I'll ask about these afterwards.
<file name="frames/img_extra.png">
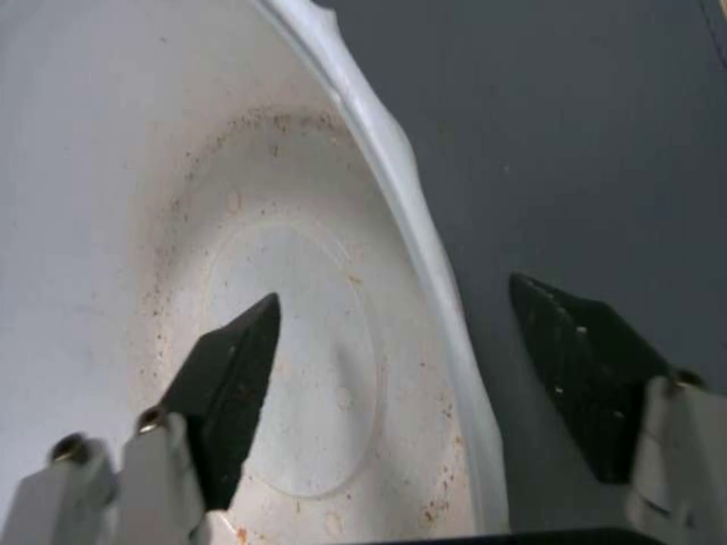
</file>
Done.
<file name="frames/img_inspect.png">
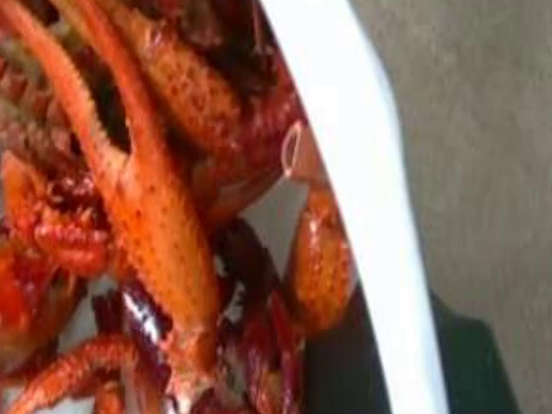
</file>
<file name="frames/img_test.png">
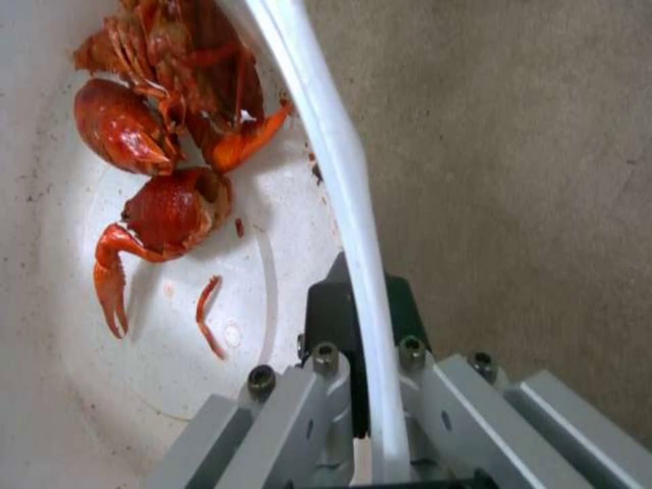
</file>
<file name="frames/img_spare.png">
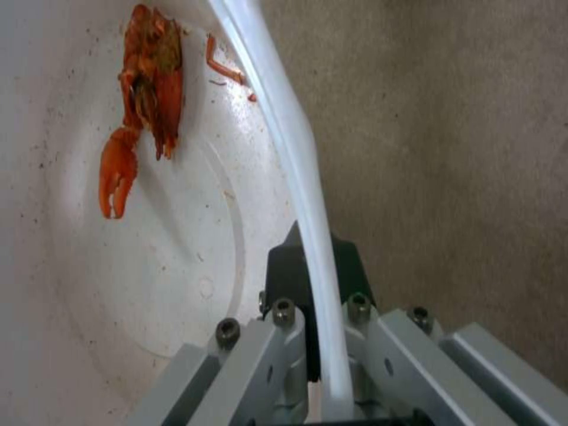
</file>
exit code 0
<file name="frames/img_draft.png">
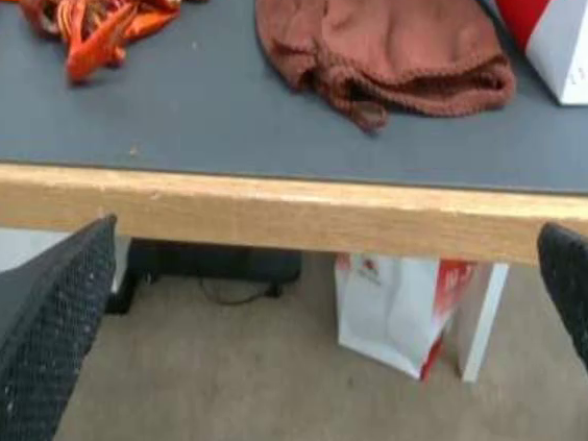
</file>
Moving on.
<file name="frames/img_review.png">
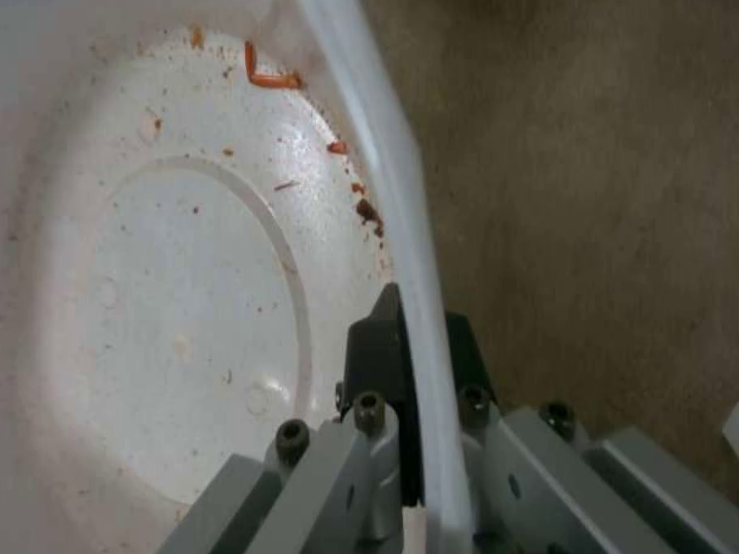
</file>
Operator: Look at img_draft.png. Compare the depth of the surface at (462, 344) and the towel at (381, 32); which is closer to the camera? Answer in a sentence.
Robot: Pretty sure it's the towel at (381, 32).
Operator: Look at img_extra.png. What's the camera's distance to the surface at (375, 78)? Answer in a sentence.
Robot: I'd say 16.7 cm.
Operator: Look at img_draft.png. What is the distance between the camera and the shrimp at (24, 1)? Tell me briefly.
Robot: Depth: 33.0 cm.
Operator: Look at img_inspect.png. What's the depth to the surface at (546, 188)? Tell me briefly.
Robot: 69.0 cm or so.
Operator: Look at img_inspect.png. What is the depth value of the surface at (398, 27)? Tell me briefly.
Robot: About 74.9 cm.
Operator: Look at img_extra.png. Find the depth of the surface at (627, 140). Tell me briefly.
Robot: Maybe 13.5 cm.
